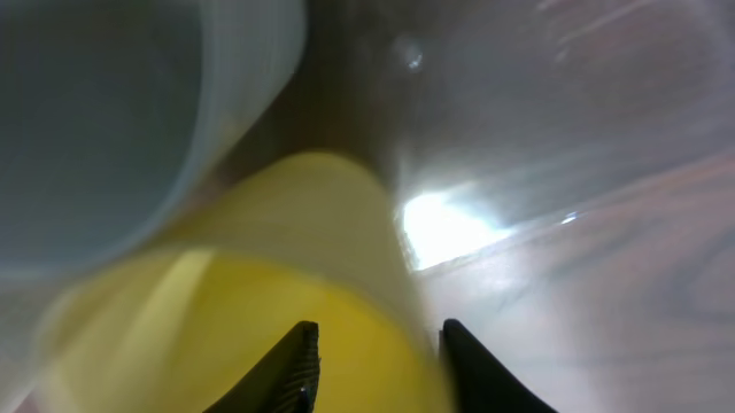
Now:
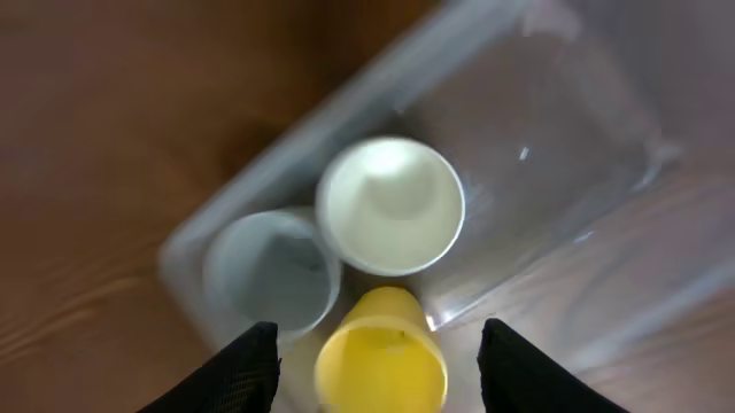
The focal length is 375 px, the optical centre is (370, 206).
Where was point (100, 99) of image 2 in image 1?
out of view
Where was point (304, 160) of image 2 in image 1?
out of view
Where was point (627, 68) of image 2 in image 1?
out of view
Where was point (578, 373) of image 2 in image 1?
[661, 344]
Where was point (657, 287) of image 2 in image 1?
out of view
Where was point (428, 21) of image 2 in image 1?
out of view
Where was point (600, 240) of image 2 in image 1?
out of view
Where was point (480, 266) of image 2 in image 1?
[573, 131]
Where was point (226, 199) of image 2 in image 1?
out of view
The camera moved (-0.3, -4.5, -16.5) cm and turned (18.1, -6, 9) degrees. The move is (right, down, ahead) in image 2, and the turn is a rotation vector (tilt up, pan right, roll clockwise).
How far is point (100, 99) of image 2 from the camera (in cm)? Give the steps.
Match in image 1: out of view, so can't triangulate
Depth ≈ 30.3 cm
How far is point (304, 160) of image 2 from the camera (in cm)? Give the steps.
Match in image 1: out of view, so can't triangulate
Depth ≈ 29.3 cm
